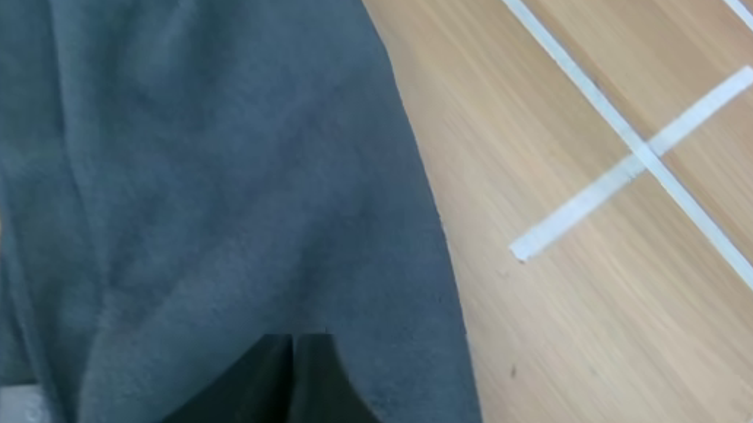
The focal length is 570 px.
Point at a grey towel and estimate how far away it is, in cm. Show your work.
Location: (165, 79)
Edges: (0, 218), (423, 167)
Size in the image = sqrt((423 - 0)^2 + (218 - 167)^2) = 426 px
True size ≈ 17.7 cm
Depth = focal length * true size / size in the image = 570 * 17.7 / 426 = 23.7 cm
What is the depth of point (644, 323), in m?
0.304
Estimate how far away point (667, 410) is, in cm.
28.9
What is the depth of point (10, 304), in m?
0.226
